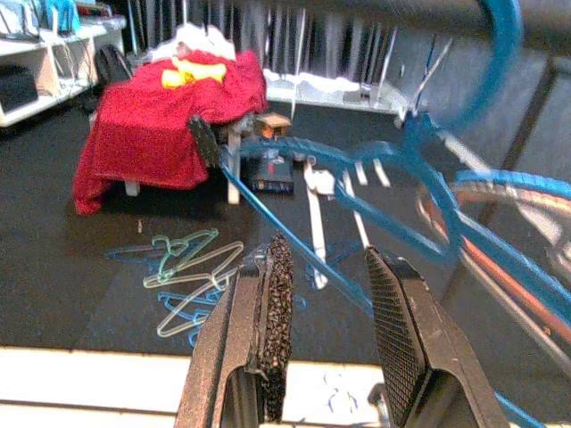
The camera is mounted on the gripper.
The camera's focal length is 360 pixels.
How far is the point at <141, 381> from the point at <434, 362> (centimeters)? 95.9 centimetres
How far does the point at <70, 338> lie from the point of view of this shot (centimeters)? 92.4 centimetres
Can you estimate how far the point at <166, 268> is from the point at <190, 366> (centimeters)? 116.4 centimetres
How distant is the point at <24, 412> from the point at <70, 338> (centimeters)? 17.7 centimetres
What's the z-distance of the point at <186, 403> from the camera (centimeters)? 6.3 centimetres
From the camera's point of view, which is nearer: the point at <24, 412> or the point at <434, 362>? the point at <434, 362>
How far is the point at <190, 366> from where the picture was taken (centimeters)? 7.0 centimetres
